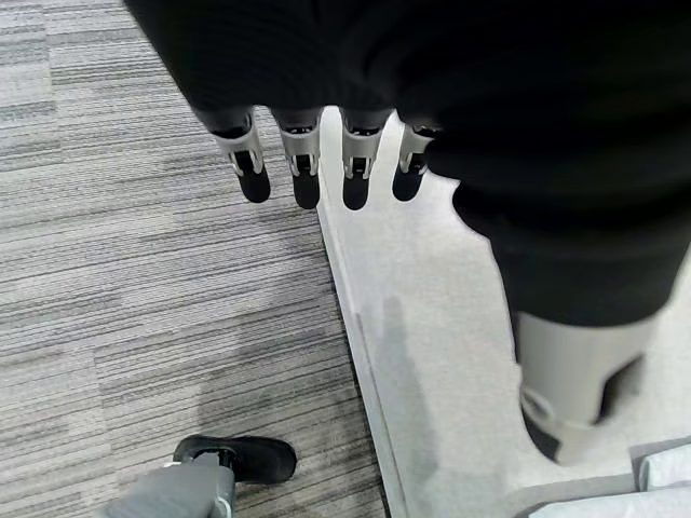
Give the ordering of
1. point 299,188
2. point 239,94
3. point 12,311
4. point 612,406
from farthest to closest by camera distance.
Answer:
point 12,311 → point 299,188 → point 612,406 → point 239,94

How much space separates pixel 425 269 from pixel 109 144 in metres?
0.611

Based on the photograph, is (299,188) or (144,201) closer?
(299,188)

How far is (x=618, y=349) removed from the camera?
0.218 ft

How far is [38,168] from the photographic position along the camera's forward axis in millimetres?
536

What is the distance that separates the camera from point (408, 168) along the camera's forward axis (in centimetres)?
15.1

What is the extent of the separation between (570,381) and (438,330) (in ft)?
0.461

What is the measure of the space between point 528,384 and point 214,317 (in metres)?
0.548

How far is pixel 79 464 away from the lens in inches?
19.51

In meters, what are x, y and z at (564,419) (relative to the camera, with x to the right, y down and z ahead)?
(0.060, 0.040, 0.096)

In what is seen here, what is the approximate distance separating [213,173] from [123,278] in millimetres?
229

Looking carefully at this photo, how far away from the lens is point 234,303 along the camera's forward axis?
571 millimetres

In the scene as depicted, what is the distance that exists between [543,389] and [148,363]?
59.1 cm

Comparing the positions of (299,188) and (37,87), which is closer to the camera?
(299,188)

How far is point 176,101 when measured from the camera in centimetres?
59.7

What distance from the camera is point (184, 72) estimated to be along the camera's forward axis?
5.8 centimetres

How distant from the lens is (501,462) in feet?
0.664

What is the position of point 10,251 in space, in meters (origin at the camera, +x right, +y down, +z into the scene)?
(-0.526, -0.040, 0.512)

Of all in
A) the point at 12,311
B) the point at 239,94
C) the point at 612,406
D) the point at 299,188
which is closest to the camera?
the point at 239,94

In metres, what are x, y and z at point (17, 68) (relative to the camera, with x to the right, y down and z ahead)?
(-0.558, -0.349, 0.546)

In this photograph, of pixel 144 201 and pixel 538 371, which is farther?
pixel 144 201

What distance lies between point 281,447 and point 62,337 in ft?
1.236

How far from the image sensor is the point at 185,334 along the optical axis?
549 mm
